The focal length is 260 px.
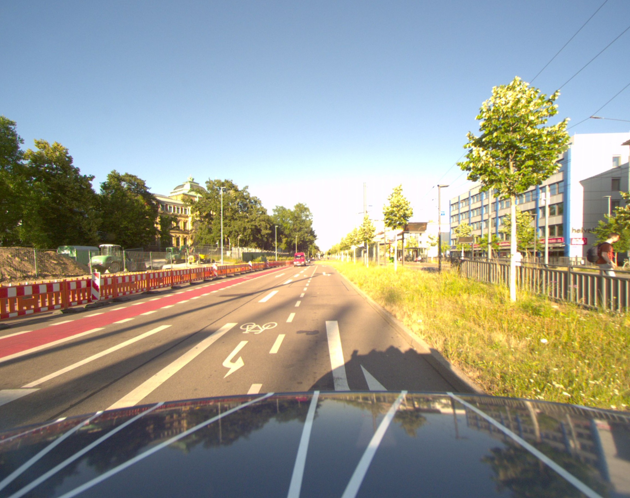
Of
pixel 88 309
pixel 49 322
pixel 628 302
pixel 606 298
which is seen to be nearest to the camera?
pixel 628 302

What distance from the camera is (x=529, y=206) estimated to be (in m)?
46.3

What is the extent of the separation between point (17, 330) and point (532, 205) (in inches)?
2405

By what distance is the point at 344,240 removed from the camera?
45.4 metres

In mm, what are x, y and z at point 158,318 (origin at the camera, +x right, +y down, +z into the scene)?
(-4761, 2113, 7855)

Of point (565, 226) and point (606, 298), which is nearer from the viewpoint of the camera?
point (606, 298)

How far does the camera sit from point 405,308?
280 inches

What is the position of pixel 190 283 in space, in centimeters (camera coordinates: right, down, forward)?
(-832, 236, 1728)

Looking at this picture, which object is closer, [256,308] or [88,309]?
[256,308]

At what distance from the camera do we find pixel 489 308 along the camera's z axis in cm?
642

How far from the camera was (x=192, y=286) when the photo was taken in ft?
54.4

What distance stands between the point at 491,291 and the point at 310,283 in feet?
31.9

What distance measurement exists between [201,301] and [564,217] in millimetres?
51768

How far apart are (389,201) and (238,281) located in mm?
12280

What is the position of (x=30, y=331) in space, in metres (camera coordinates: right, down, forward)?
(-7.46, 2.17, 6.75)

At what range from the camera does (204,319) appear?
23.8 ft

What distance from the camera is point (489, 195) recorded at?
618 centimetres

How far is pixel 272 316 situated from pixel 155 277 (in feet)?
31.4

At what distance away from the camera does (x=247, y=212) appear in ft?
262

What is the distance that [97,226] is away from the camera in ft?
130

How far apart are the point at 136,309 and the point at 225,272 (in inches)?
556

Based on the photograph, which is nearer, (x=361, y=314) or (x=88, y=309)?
(x=361, y=314)

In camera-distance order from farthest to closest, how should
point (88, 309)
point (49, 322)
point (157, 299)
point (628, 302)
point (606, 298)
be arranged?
point (157, 299) > point (88, 309) > point (49, 322) > point (606, 298) > point (628, 302)
